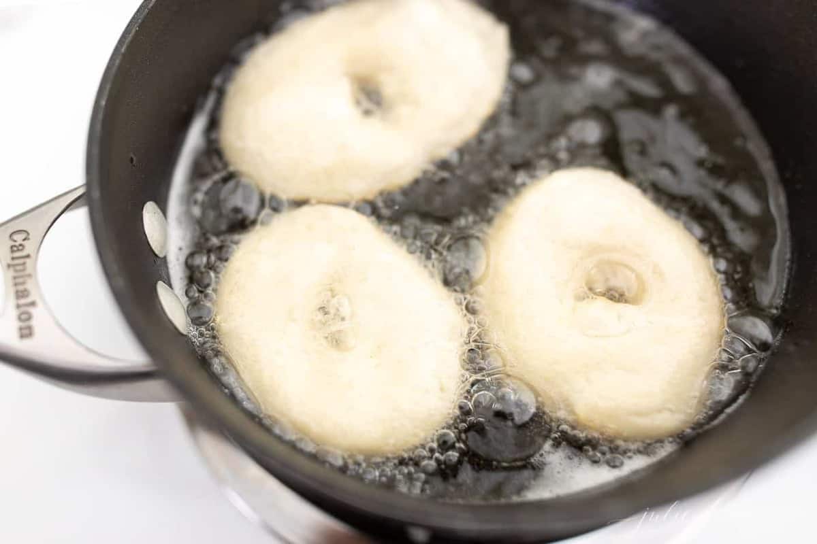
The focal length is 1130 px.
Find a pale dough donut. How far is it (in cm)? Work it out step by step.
Pixel: (604, 305)
Edges: (536, 183), (675, 430)
Apparent size = √((675 − 536)² + (430 − 183)²) = 283 px
Actual size ≈ 8.7 cm
Depth = focal length × actual size ÷ apparent size = 1130 × 8.7 ÷ 283 = 34.7 cm
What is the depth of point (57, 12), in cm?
40.9
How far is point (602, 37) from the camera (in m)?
0.412
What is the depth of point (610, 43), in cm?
41.1
